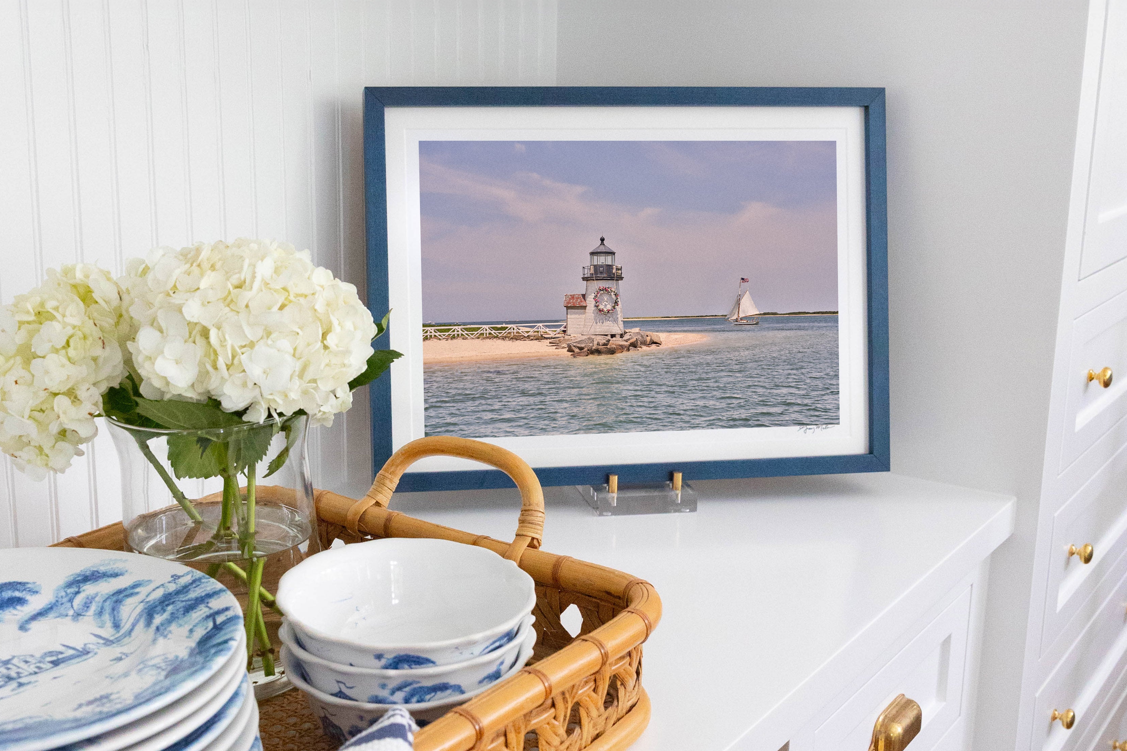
(1) Straight-line distance, the blue and white patterned bowl @ 405,601 to the framed photograph @ 630,280? I need it in metres.
Solution: 0.52
(2) Straight-line distance, the glass vase @ 224,514 to pixel 863,481? I need it in metres.
Solution: 0.75
(3) Straight-line distance, pixel 589,272 to the clear acrylic frame stand @ 639,497? I need it in metres.
Solution: 0.22
(4) Straight-line distance, pixel 539,341 to pixel 793,325? I need it in metres.
Solution: 0.25
(5) From the camera, how far is the framed photograph @ 630,280? I need it in metres.
Solution: 1.32
(6) In terms of distance from the camera, does pixel 863,481 exceed the blue and white patterned bowl @ 405,601?
Solution: yes
(7) So how far away from us is the clear acrylic frame stand @ 639,497 in this picture? I need it in metres.
Solution: 1.32
(8) Does pixel 589,272 lie beyond 2 m of the camera?
Solution: no
